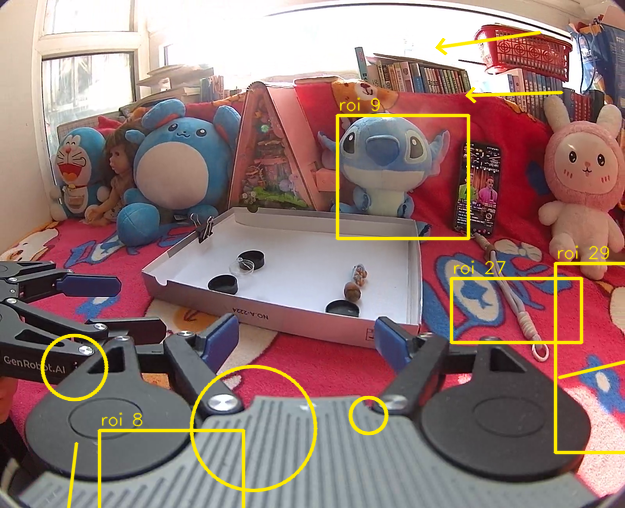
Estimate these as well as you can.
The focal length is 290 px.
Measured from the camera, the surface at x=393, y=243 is 16 inches away.
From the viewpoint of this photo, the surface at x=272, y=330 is 10 inches away.
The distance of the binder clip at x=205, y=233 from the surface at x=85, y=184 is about 18 inches.
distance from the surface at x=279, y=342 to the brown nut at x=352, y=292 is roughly 4 inches
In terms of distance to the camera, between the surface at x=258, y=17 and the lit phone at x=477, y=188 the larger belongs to the surface at x=258, y=17.
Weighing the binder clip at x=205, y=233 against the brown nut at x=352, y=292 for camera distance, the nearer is the brown nut.
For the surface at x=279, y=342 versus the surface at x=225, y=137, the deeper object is the surface at x=225, y=137.
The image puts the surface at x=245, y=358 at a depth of 9 inches.
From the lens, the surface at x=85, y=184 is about 22 inches away.
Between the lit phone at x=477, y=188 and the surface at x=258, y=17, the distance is 28 inches.
